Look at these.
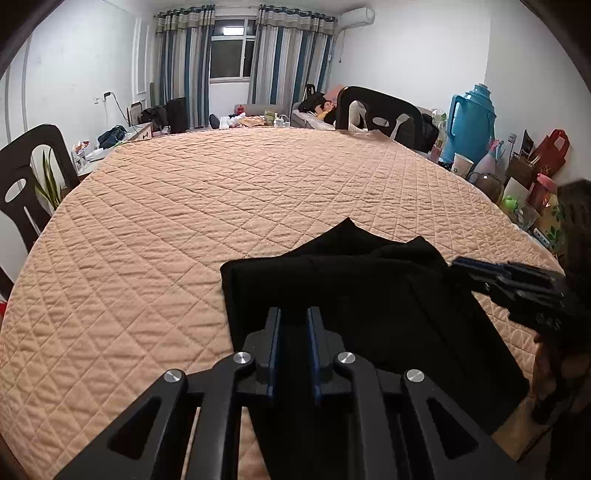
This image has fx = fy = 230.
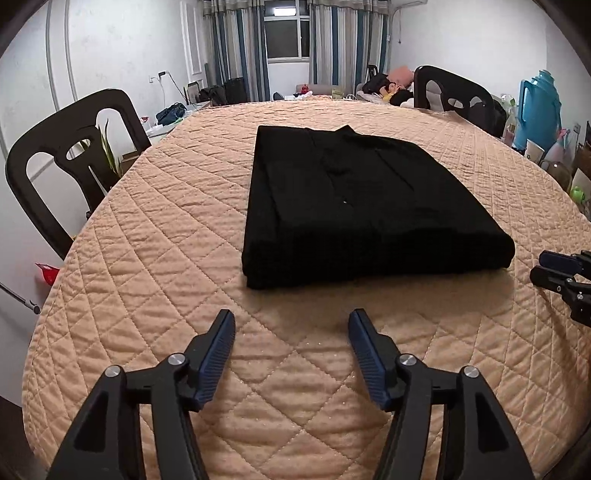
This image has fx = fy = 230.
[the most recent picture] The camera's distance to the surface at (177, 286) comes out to 0.14 meters.
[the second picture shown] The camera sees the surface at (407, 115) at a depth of 0.49 meters.
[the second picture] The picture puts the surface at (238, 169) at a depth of 0.25 meters.
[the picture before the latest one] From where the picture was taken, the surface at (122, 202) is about 0.25 meters away.
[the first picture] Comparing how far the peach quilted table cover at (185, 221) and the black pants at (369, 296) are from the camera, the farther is the peach quilted table cover.
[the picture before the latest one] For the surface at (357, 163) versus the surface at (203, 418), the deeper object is the surface at (357, 163).
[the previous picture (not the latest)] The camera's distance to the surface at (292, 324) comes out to 0.13 meters.
